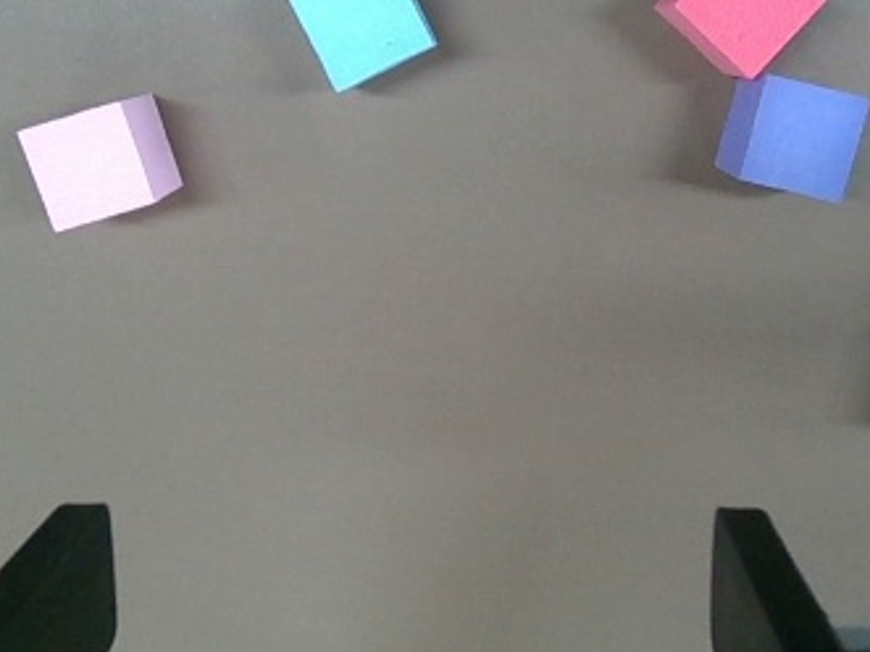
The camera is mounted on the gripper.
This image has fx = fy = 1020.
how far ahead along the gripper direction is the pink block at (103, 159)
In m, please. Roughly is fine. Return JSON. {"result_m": 0.40}
